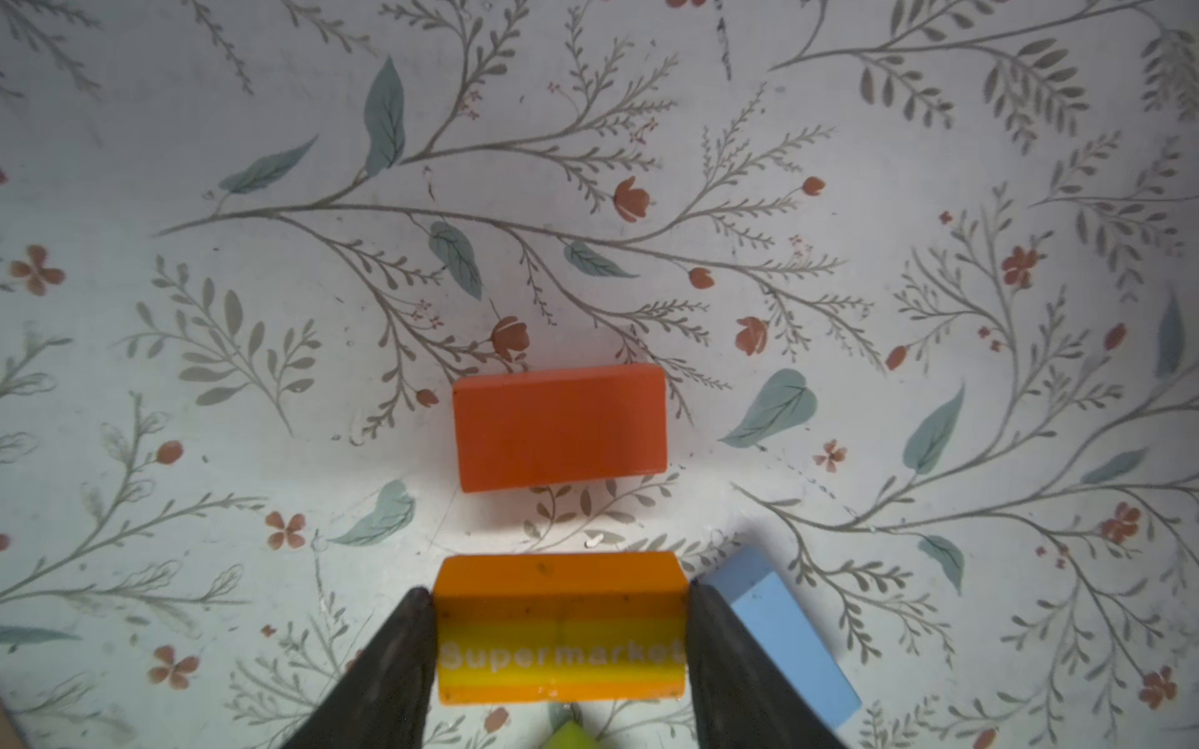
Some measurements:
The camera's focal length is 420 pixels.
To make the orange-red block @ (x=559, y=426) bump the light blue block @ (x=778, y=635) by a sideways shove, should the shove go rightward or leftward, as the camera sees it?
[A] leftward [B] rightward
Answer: [B]
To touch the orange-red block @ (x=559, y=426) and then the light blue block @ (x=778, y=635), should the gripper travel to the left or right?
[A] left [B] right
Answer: [B]
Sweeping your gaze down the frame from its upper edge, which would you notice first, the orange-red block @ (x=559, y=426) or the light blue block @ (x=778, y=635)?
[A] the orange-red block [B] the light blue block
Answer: [A]
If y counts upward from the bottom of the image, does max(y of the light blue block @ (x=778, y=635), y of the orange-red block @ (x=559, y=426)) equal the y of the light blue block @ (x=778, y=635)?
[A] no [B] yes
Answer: [A]
